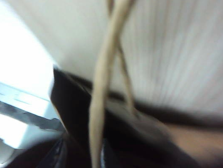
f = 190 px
The end effector points straight at the board at 175,28 after shifting 3.5 centimetres right and 5.8 centimetres up.
